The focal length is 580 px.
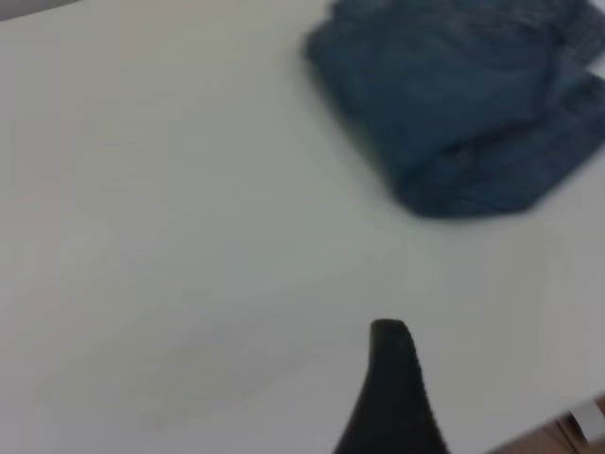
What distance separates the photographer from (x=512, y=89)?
52.7cm

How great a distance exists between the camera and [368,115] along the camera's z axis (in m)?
0.526

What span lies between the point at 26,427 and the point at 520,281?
0.393m

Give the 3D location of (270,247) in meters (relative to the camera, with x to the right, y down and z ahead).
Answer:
(-0.033, 0.012, 0.494)

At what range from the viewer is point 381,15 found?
56.8 centimetres

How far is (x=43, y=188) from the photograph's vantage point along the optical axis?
0.514m

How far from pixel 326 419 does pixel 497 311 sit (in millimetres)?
165

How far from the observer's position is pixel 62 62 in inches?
23.53

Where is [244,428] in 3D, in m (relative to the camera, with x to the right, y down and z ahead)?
(-0.046, 0.140, 0.416)

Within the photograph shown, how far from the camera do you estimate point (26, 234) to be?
48.8cm

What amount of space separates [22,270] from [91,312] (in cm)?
7.1

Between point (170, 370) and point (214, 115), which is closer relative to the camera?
point (170, 370)

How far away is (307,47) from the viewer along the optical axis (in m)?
0.599

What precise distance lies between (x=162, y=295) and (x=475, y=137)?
29.6 centimetres

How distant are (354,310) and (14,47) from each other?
45.0 cm

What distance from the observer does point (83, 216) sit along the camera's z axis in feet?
1.641

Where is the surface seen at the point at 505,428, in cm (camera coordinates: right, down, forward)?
(14.3, 14.2, 42.6)

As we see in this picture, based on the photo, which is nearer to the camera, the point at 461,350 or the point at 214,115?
the point at 461,350

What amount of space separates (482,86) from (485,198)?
0.104m

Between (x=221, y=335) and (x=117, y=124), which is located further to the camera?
(x=117, y=124)

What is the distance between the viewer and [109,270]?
0.473 meters
